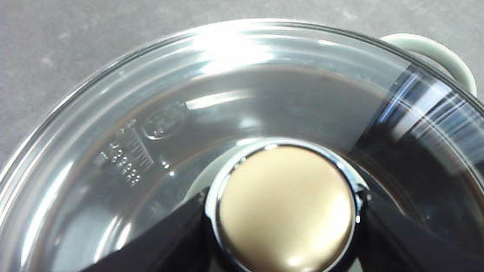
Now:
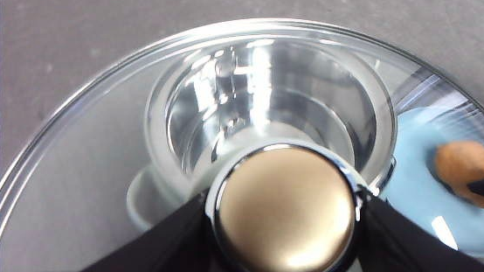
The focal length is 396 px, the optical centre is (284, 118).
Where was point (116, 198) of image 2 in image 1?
out of view
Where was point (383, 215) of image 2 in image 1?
on the gripper
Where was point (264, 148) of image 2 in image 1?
moved
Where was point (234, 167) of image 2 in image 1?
moved
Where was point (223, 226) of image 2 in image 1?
moved
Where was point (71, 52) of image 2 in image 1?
out of view
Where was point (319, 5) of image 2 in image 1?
out of view
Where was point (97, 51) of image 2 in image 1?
out of view
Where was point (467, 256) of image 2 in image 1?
on the gripper
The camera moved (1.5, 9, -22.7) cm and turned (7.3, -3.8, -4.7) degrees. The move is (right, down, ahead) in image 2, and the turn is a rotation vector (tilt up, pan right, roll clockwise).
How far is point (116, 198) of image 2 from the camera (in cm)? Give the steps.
Match in image 1: out of view, so can't triangulate
Depth by eye ≈ 45.2 cm
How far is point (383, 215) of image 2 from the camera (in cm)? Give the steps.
Match in image 1: it moves with the camera, so can't triangulate
Depth by eye ≈ 10.5 cm
